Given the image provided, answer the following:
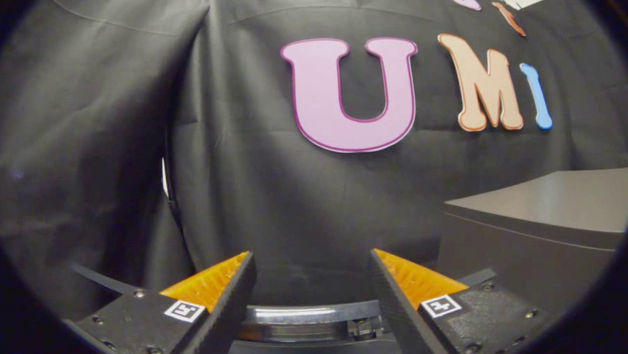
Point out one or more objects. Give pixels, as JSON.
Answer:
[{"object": "washing machine", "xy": [310, 325]}, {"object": "grey flat-topped cabinet", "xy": [552, 208]}]

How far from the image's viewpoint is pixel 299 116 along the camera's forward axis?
457 millimetres

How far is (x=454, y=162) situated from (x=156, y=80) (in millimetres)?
659

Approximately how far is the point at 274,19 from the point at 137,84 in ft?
1.21

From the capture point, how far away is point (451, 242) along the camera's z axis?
0.24 m

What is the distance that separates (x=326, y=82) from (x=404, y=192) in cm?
32.0

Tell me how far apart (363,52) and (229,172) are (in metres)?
0.42

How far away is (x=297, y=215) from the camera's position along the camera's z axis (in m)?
0.48

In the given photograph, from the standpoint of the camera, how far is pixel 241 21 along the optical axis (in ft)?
1.38

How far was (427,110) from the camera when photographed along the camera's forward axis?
0.43 m

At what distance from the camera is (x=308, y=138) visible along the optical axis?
1.519 ft

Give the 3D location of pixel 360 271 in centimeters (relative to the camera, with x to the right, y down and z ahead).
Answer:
(10.8, 25.7, 48.2)

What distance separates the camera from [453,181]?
0.46 metres

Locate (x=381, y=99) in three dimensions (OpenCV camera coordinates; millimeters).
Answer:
(143, -187, 439)

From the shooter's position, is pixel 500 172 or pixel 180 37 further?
pixel 500 172

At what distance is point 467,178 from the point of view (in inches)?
18.06
